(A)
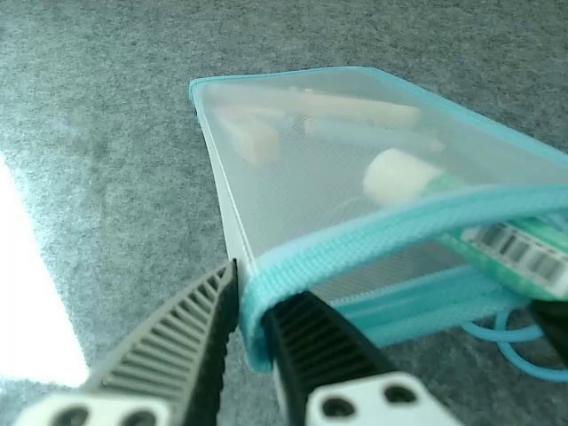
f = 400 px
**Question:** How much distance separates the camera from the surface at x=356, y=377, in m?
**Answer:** 0.080

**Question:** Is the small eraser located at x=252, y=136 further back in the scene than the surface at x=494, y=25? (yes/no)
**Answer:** No

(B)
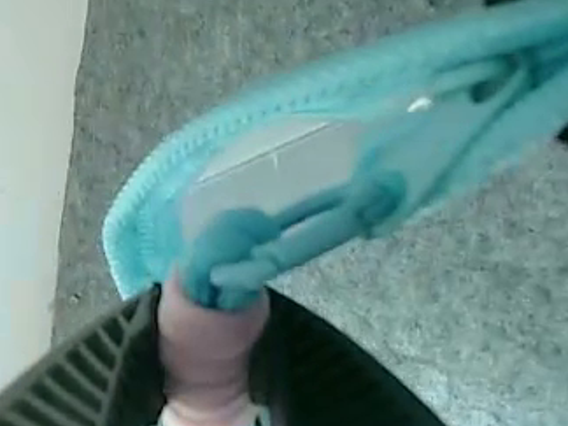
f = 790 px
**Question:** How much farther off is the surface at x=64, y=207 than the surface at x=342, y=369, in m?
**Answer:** 0.416

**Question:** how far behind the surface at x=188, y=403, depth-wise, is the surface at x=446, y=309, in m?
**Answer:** 0.223

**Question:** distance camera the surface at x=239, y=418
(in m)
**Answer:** 0.125

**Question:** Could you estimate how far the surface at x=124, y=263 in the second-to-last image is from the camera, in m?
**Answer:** 0.219

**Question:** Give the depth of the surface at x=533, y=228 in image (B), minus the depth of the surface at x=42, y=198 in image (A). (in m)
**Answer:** 0.076

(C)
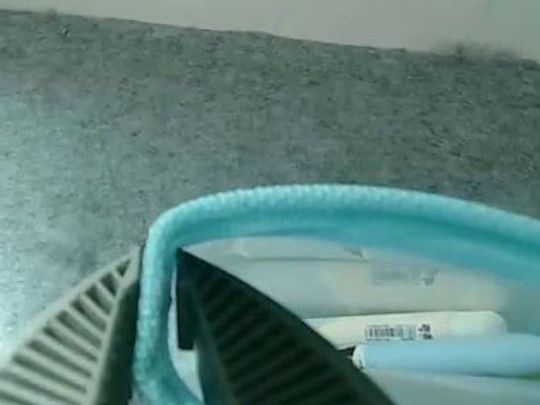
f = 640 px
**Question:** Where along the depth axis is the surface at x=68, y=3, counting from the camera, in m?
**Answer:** 0.550

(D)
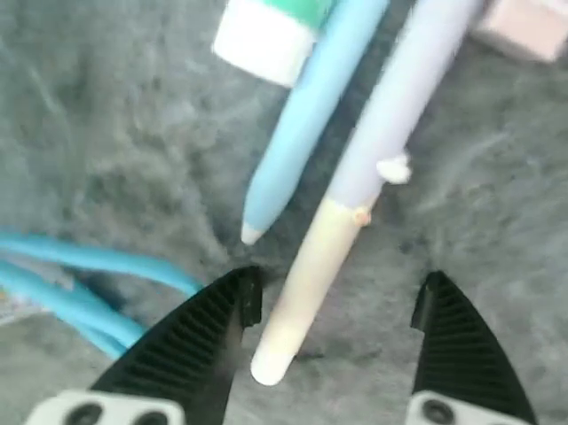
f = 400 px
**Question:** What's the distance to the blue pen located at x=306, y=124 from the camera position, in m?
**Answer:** 0.102

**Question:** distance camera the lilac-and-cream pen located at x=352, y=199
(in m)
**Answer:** 0.106

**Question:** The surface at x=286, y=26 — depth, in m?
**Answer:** 0.091

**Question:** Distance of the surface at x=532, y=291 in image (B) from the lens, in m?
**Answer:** 0.320

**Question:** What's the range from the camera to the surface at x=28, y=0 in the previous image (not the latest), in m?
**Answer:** 0.553

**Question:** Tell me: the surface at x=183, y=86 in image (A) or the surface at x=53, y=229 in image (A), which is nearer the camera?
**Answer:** surface at x=53, y=229 in image (A)

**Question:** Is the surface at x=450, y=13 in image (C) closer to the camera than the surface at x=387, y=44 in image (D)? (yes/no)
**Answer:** No

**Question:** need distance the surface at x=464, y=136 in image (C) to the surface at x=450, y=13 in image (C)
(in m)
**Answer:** 0.131

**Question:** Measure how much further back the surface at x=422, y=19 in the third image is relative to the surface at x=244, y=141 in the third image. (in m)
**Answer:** 0.087

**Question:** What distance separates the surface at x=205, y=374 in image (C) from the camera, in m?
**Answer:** 0.101

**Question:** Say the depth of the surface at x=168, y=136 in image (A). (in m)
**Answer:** 0.257

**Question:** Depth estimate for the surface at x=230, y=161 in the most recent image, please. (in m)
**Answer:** 0.115

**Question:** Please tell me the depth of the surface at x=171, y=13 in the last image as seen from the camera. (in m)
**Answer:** 0.101

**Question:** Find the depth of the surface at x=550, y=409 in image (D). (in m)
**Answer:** 0.135

